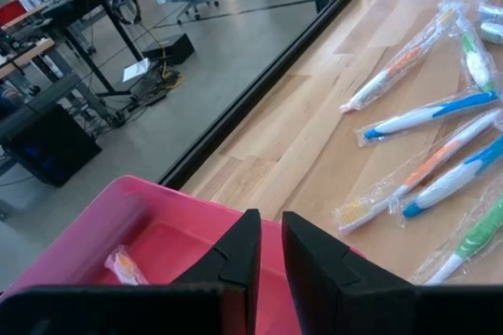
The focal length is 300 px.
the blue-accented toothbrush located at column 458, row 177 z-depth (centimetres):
20.0
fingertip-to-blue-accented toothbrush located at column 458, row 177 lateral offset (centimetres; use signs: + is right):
+13.4
